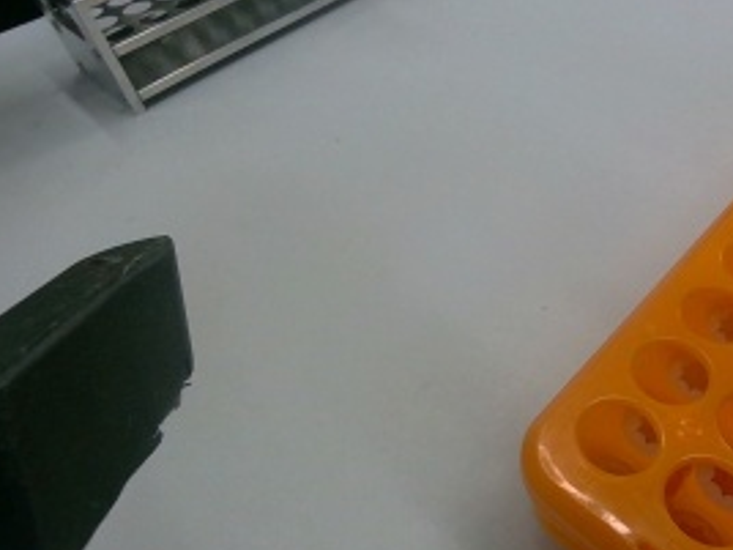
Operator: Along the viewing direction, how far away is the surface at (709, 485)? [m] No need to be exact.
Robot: 0.12
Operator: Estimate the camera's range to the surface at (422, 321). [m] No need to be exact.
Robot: 0.23
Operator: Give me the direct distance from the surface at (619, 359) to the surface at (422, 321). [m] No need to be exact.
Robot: 0.09
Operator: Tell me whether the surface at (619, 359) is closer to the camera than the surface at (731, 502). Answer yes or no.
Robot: No.
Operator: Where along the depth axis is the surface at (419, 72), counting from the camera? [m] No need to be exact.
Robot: 0.35
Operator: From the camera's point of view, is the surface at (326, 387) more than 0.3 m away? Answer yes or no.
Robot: No.
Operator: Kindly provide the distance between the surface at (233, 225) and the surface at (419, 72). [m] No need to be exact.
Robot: 0.15
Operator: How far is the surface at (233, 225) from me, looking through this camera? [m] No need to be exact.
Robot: 0.29
